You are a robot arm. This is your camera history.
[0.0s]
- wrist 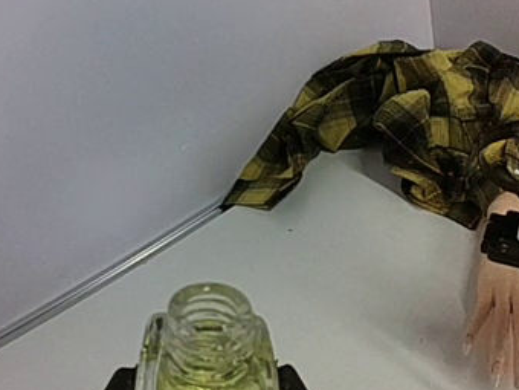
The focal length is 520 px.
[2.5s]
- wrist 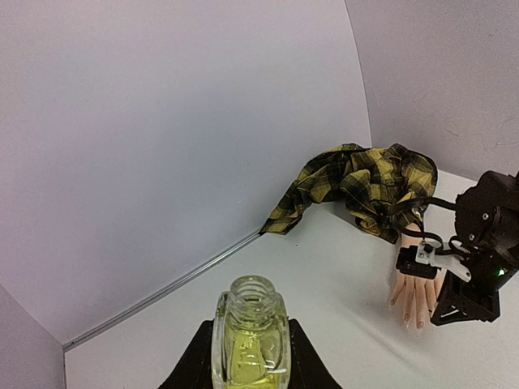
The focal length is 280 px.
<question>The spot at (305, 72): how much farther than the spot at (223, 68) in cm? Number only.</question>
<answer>11.3</answer>
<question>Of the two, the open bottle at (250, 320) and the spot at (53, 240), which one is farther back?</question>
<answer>spot at (53, 240)</answer>
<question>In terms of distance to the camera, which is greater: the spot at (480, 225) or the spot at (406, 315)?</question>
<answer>spot at (406, 315)</answer>
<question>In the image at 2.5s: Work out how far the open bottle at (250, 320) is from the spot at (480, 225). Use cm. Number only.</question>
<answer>23.1</answer>
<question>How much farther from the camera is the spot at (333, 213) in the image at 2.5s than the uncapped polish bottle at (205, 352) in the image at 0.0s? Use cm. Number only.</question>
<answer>59.6</answer>
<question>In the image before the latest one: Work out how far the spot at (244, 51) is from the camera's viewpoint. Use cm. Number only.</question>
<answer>68.6</answer>
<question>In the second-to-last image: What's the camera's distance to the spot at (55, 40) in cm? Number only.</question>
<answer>52.9</answer>
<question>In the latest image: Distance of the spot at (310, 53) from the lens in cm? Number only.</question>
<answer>67.5</answer>
